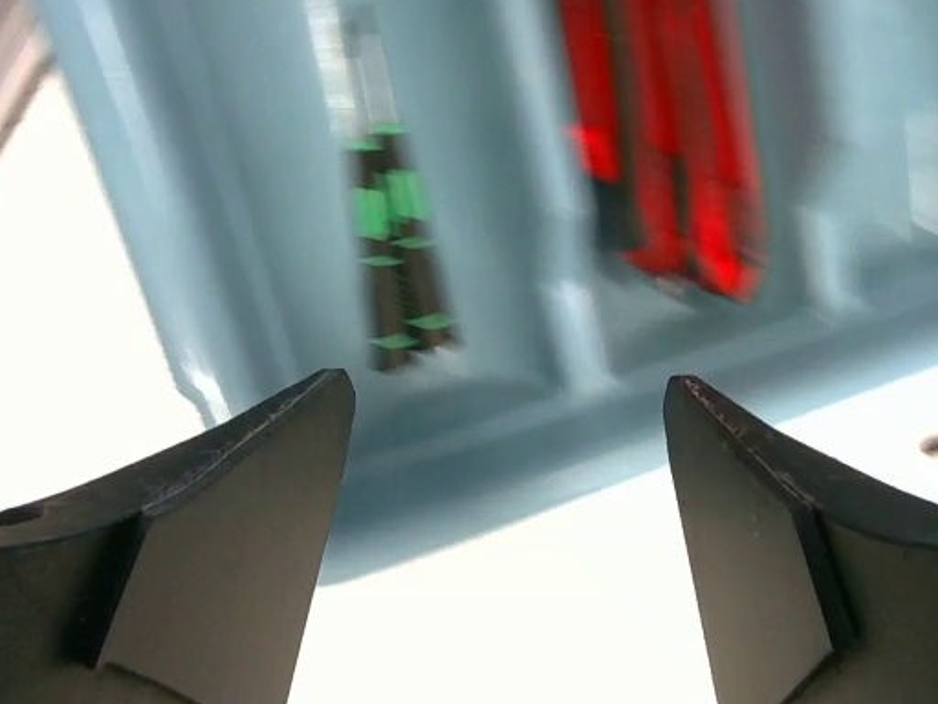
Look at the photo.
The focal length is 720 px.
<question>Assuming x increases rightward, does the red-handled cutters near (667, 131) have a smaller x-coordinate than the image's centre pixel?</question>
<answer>No.</answer>
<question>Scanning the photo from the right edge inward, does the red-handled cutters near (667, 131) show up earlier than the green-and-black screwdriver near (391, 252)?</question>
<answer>Yes.</answer>
